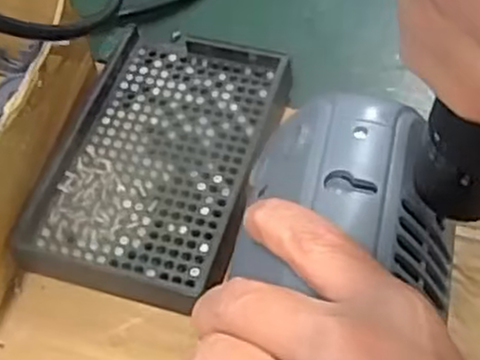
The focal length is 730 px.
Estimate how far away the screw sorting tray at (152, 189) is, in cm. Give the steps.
Edge pixels: (200, 39), (103, 292)
Physical size ~ 12.8 cm
Size in the image = sqrt((200 - 103)**2 + (292 - 39)**2) = 271 px
Distance = focal length * physical size / size in the image = 730 * 12.8 / 271 = 34.5 cm
